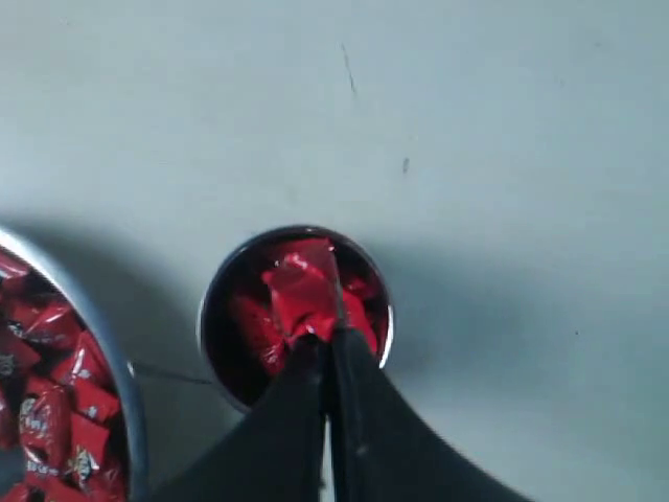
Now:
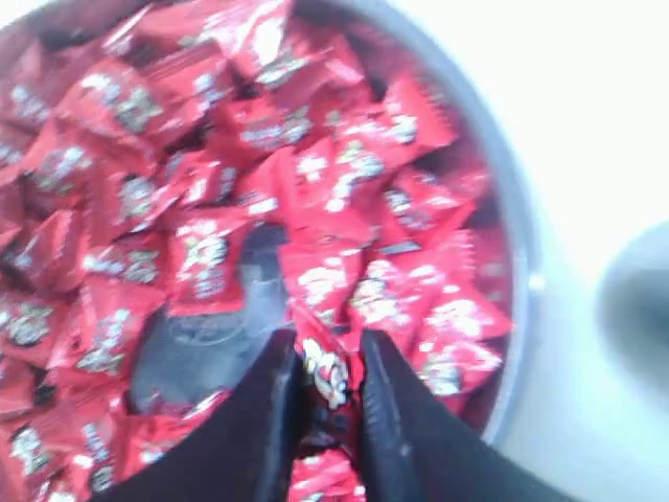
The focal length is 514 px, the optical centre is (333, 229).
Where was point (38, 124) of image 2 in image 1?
out of view
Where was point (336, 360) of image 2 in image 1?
moved
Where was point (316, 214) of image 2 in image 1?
out of view
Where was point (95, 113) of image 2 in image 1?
out of view
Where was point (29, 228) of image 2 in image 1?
out of view
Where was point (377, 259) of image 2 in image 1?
[30, 379]
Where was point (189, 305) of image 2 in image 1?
out of view
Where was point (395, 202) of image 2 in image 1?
[15, 330]
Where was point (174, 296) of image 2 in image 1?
out of view
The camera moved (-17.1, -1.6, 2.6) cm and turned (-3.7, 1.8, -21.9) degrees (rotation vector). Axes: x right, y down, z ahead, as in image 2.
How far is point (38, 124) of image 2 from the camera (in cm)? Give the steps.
In image 1: out of view, so can't triangulate
Depth by eye: about 17.7 cm
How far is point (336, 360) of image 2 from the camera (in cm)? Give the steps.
In image 1: it moved, so can't triangulate
Depth by eye: about 9.8 cm
